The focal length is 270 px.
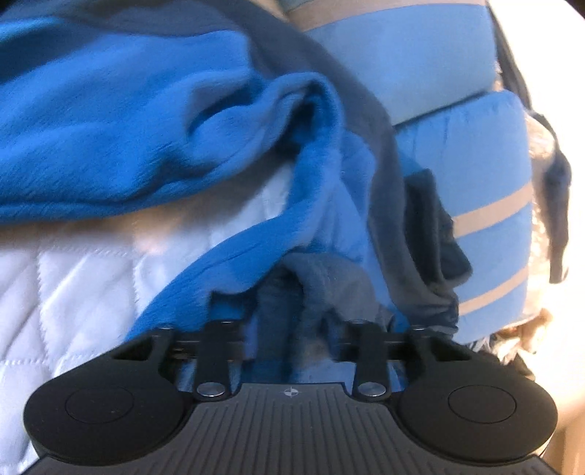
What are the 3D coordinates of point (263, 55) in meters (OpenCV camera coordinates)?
(-0.023, -0.146, 0.170)

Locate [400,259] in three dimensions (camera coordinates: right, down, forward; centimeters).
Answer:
(14.8, 1.8, 35.8)

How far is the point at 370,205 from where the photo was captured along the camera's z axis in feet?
0.97

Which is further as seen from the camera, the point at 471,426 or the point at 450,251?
the point at 450,251

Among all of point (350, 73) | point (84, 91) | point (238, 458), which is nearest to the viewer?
point (238, 458)

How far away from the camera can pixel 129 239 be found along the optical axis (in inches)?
3.87

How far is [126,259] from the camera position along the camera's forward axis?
0.315 ft

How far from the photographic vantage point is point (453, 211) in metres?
0.40

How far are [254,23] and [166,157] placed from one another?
0.15 metres

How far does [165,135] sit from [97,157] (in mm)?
32

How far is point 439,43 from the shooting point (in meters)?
0.26

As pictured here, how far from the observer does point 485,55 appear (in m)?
0.28

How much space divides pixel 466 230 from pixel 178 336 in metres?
0.48

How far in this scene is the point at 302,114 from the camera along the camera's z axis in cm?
16.9

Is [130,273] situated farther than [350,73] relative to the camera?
No

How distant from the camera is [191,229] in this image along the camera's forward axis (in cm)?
12.7

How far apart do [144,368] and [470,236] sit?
20.17 inches

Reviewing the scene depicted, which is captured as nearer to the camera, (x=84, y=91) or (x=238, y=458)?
(x=238, y=458)

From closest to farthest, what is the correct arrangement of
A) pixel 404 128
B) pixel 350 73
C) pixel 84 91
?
1. pixel 84 91
2. pixel 350 73
3. pixel 404 128

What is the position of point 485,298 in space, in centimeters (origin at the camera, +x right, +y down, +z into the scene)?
(43.5, 11.8, 50.0)

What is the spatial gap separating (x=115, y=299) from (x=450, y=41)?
46.4cm

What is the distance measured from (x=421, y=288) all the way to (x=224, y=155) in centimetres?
38.2

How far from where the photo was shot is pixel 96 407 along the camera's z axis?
4.3cm
